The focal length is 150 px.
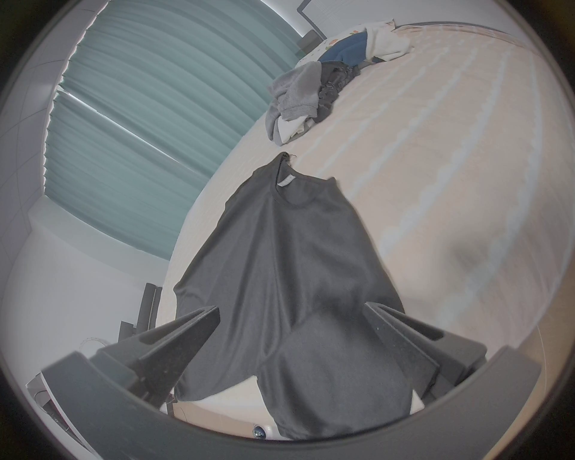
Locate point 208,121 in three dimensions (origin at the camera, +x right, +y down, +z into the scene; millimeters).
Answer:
(-731, -1008, 1164)

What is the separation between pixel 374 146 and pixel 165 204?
2.104m

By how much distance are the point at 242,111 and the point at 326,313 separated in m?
1.653

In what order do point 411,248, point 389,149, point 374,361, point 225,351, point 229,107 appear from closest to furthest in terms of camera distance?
point 374,361
point 411,248
point 389,149
point 225,351
point 229,107

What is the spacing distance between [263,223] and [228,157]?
109.0 cm

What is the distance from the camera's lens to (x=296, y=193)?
240 mm

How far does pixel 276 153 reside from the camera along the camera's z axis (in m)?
0.384

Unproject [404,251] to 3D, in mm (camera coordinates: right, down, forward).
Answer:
(98, 18, 111)

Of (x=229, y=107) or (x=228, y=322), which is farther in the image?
(x=229, y=107)

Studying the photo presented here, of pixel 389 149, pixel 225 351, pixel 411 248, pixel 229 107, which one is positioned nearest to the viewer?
pixel 411 248

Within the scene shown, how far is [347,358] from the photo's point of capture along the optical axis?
0.098m

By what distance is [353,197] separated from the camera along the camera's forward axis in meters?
0.170

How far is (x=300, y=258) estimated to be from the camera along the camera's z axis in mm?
183

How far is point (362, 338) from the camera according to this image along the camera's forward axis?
10.0 centimetres

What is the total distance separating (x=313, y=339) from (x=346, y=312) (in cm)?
4.0

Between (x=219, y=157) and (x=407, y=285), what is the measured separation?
172.2 cm

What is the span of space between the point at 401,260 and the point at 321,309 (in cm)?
8.3

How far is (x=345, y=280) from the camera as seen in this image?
133mm

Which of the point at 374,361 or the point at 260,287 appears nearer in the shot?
the point at 374,361

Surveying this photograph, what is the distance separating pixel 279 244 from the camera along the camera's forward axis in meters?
0.216

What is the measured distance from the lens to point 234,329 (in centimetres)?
20.3

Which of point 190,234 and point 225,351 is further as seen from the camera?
point 190,234

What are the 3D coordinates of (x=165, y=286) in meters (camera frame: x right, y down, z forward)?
(-0.802, 0.368, 0.818)
